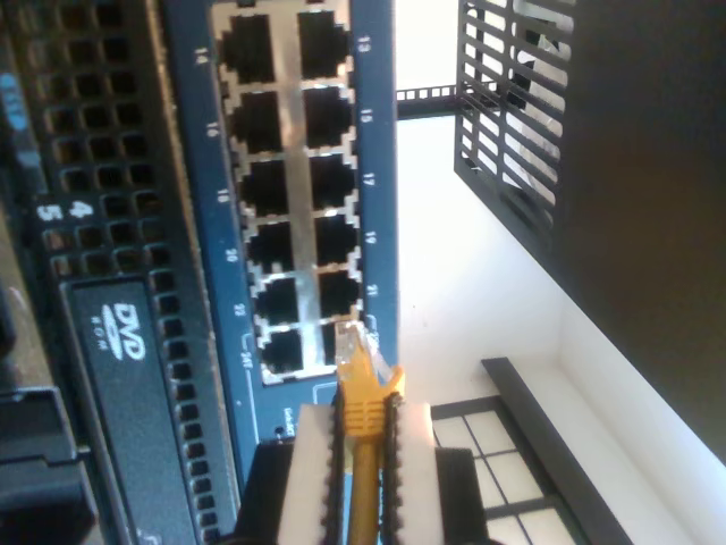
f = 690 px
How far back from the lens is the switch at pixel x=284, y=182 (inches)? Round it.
Looks like 6 inches.
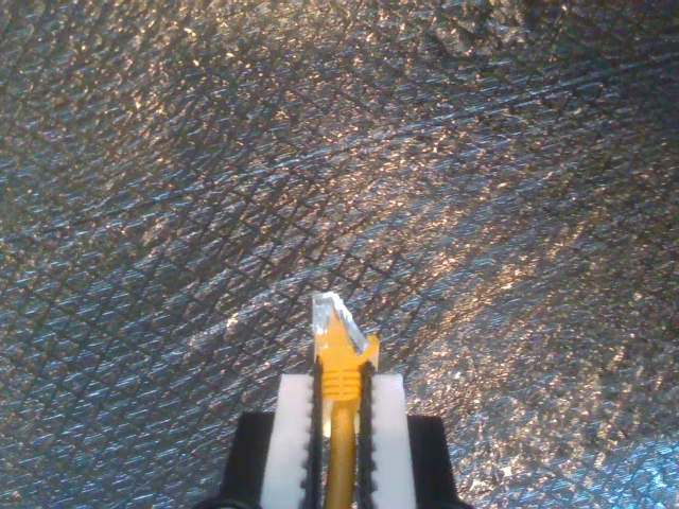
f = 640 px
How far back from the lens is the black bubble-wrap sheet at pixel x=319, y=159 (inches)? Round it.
Looks like 10 inches.
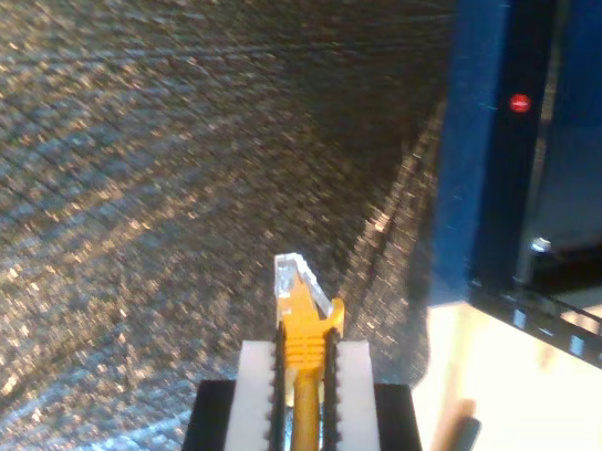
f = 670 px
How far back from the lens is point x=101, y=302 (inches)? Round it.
Looks like 12 inches.
